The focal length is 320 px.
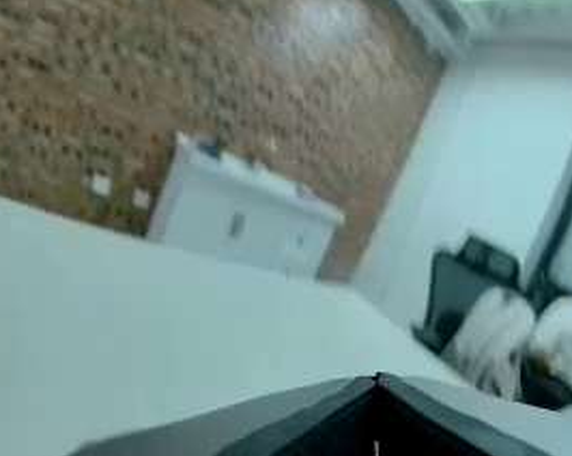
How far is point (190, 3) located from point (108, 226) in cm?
131.1

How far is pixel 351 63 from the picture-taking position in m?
2.136

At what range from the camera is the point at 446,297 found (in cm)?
128.5

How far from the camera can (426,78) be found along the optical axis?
8.078ft

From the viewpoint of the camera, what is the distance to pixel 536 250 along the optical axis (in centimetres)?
169.8

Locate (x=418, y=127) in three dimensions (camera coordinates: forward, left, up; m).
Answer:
(2.607, -1.132, 0.888)

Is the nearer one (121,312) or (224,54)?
(121,312)

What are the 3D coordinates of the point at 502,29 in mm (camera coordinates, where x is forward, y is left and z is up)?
(1954, -1642, 1619)

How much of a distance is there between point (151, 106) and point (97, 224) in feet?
2.360

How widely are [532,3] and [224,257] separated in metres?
2.798

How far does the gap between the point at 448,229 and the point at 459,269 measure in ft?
3.141

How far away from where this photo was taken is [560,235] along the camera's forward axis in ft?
5.565

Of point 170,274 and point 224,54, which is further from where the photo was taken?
point 224,54

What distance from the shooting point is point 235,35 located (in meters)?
1.763

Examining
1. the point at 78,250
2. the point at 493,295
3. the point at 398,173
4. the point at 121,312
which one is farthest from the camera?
the point at 398,173

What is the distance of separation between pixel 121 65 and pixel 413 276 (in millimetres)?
2321

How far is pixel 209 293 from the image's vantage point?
0.417 metres

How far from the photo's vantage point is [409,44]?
2262mm

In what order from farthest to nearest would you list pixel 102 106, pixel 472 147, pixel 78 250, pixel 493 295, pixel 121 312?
pixel 472 147 → pixel 102 106 → pixel 493 295 → pixel 78 250 → pixel 121 312

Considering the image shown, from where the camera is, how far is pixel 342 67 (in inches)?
83.40

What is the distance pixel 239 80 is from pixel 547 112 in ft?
6.786

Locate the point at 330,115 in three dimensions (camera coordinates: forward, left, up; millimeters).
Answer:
(2218, -291, 801)

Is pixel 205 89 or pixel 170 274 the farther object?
pixel 205 89
